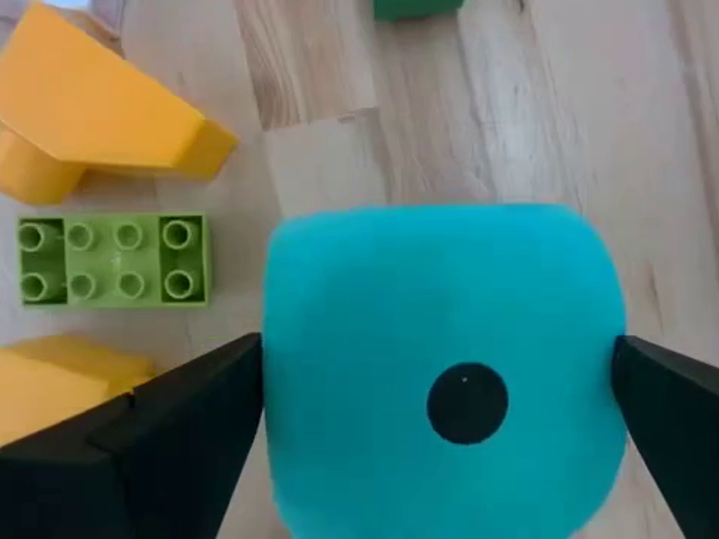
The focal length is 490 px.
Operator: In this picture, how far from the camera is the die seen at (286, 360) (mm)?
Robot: 100 millimeters
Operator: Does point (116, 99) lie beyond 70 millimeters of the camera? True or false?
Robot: True
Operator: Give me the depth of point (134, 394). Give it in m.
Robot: 0.078 meters
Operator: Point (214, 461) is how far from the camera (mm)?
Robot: 84 millimeters
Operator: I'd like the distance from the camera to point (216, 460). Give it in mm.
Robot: 85 millimeters
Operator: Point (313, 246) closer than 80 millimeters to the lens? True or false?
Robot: False
